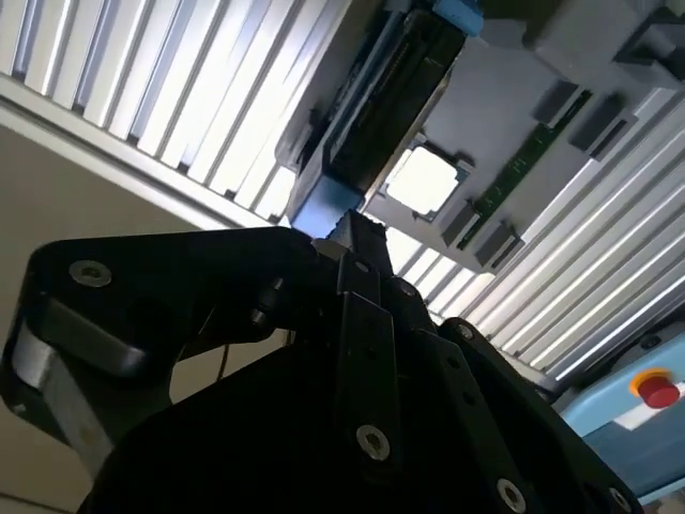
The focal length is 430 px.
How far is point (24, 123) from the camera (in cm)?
30.7
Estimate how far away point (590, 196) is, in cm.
33.2
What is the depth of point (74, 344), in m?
0.067
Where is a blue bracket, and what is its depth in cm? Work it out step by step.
Pixel: (469, 18)
Edge pixels: (442, 18), (483, 18)
Size in pixels = 483 - 442 = 41 px
True size ~ 1.3 cm
Distance from the camera = focal length * true size / size in pixels = 430 * 1.3 / 41 = 13.6 cm
